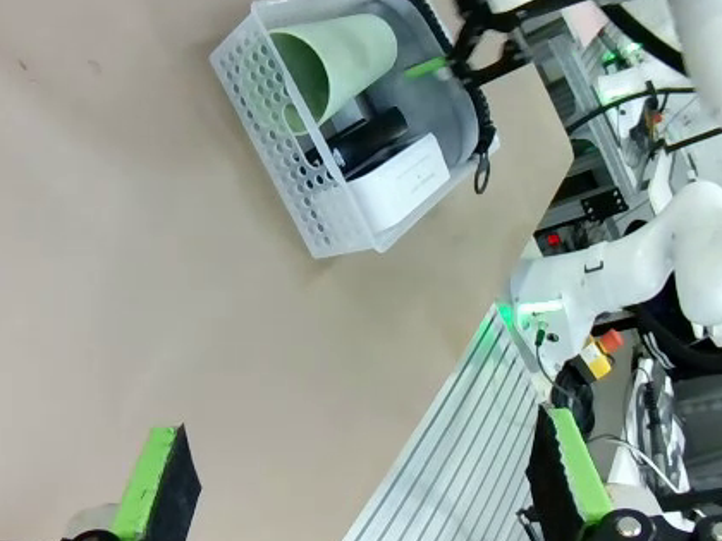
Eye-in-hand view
If you stretched a string from the basket located at (324, 193) straight to the surface at (454, 383), how long would it be in centimeters?
49.4cm.
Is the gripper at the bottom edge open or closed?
Wide open
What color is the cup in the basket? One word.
Green
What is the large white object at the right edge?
A white robot arm
Tell me the distance from the viewpoint to the basket located at (324, 193). (in centimeters)
47.9cm.
